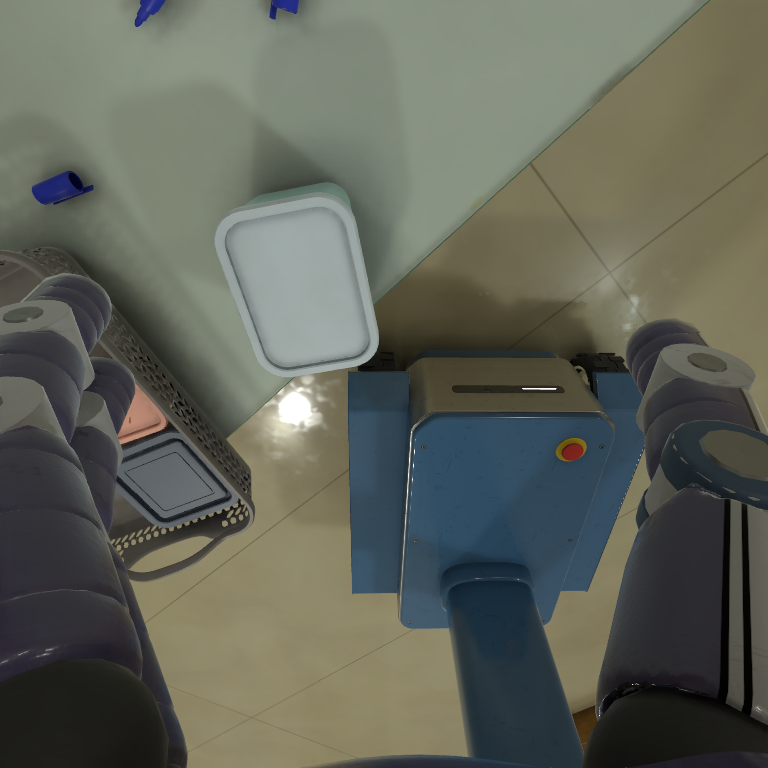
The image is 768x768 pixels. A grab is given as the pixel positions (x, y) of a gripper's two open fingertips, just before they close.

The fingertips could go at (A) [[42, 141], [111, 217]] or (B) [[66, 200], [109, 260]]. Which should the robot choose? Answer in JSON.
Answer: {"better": "A", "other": "finger_hits_object"}

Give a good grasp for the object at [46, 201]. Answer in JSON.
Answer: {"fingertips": [[50, 159], [84, 210]]}

